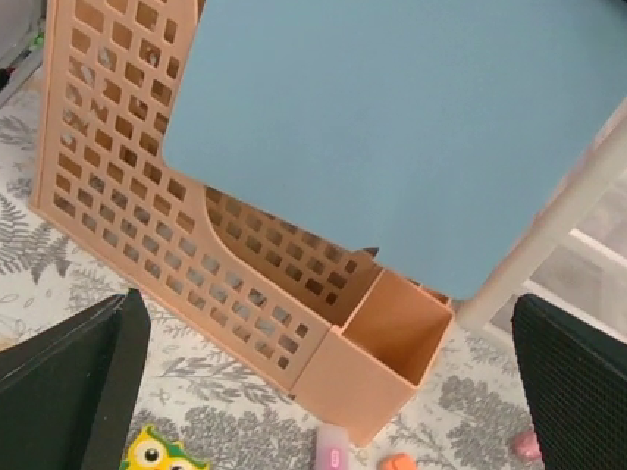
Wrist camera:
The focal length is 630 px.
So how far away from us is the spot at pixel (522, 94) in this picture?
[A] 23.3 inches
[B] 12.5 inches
B
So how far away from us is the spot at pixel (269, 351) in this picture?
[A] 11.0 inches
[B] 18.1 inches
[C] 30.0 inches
B
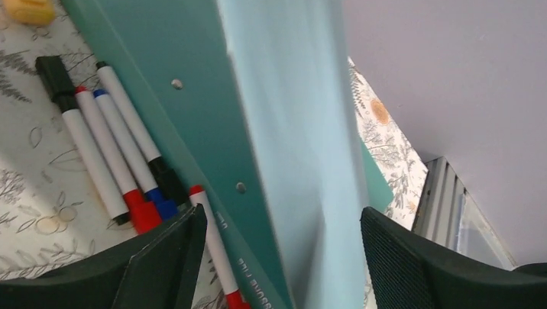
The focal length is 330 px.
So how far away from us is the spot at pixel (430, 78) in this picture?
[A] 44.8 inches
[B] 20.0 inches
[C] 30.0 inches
B
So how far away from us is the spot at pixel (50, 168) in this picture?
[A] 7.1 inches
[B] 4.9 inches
A
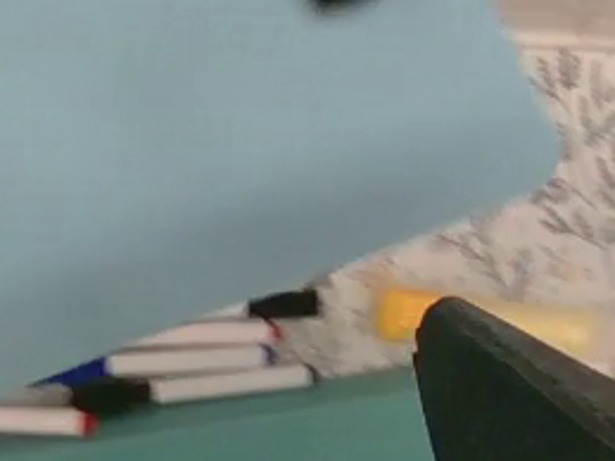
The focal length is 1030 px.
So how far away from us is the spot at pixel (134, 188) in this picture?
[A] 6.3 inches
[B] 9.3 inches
B
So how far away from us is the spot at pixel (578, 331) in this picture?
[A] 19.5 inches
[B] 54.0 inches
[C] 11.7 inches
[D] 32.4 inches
A
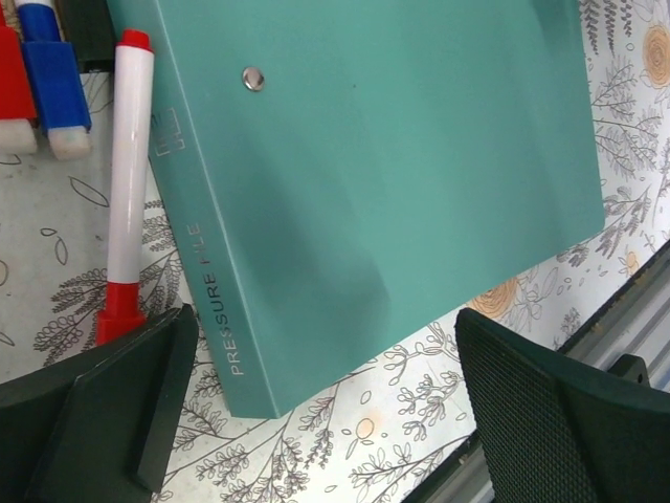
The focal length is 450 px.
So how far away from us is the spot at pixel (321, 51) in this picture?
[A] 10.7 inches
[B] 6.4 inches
B
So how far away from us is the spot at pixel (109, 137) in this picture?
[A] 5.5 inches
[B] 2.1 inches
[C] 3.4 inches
A
